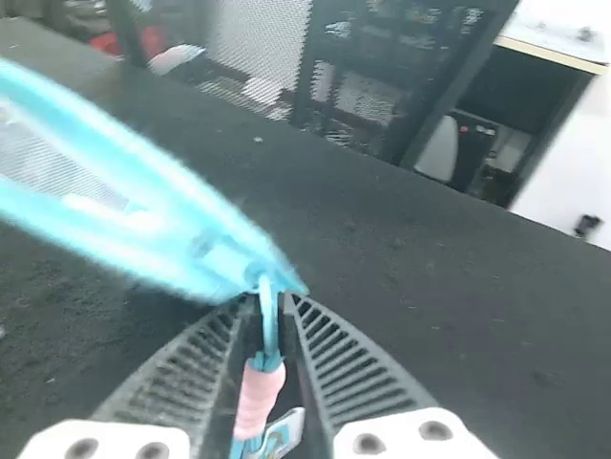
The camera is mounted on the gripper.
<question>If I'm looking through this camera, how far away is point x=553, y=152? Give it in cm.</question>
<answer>111.7</answer>
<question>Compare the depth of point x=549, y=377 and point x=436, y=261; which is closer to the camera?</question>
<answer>point x=549, y=377</answer>
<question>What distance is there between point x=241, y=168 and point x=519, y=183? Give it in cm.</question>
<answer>105.2</answer>
